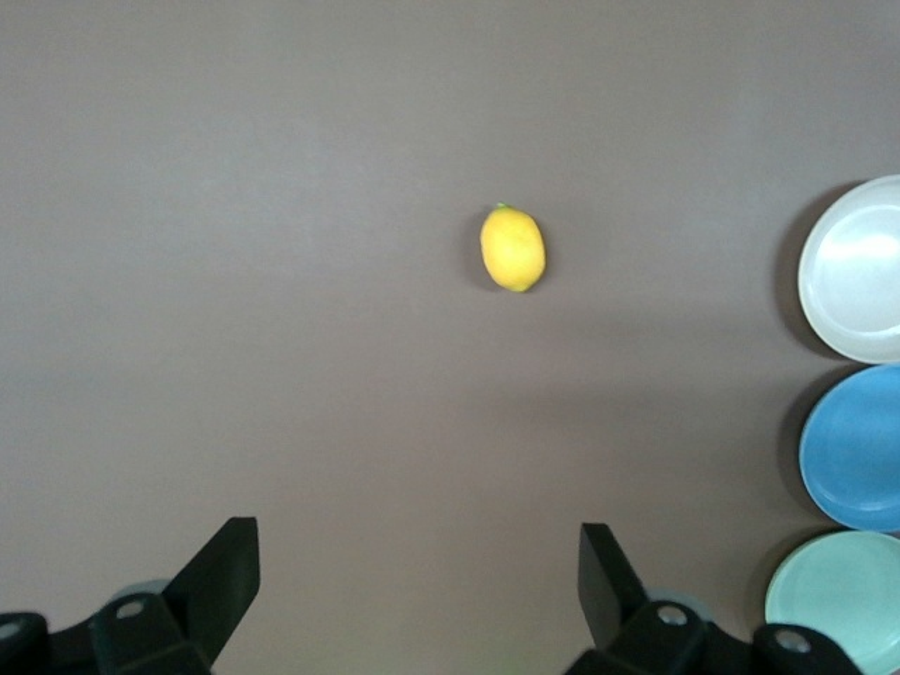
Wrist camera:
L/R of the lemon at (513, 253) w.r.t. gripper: right
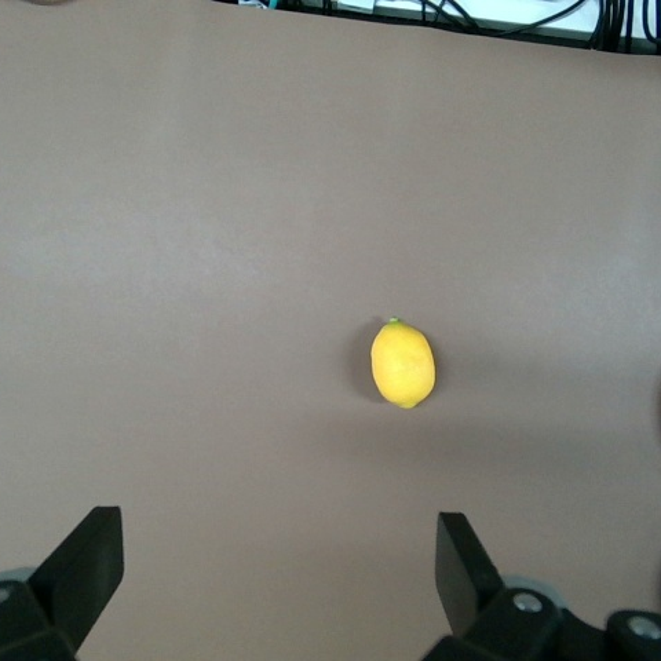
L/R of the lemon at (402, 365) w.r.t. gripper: right
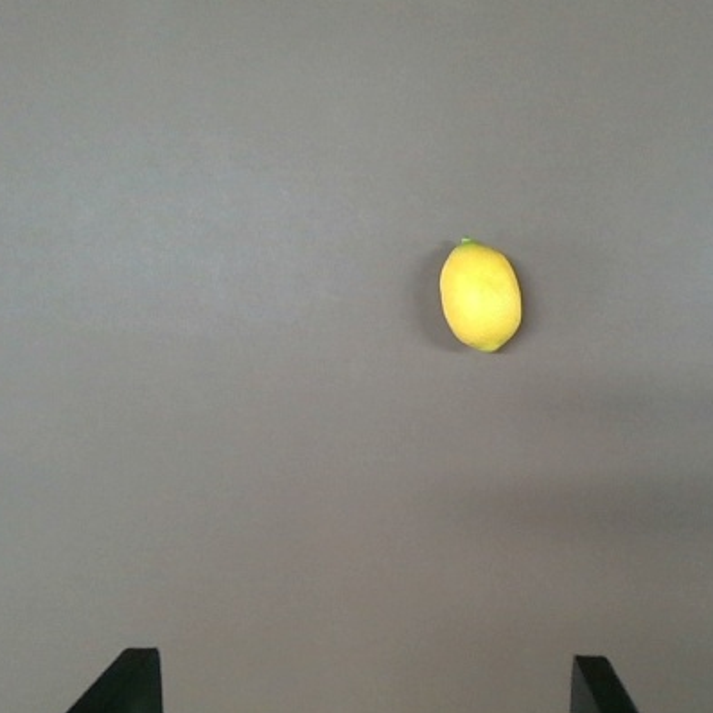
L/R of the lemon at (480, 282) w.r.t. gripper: right
